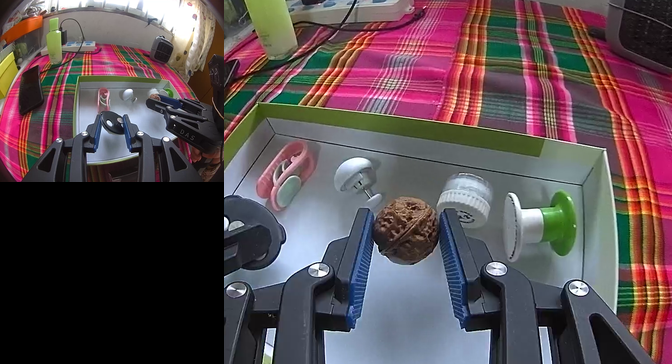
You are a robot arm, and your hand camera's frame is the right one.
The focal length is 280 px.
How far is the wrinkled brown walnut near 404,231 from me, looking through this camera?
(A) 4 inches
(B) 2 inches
(A) 4 inches
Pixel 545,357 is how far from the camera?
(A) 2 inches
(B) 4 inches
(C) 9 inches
(B) 4 inches
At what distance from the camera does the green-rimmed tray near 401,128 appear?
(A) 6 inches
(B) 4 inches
(A) 6 inches
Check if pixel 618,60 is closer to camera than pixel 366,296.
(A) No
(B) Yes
(A) No
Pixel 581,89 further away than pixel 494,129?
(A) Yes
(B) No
(A) Yes
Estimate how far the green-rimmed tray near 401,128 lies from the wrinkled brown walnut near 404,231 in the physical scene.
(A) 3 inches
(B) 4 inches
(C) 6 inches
(A) 3 inches
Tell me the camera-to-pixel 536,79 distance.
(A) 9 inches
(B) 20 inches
(A) 9 inches
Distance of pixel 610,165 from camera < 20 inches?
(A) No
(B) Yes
(B) Yes
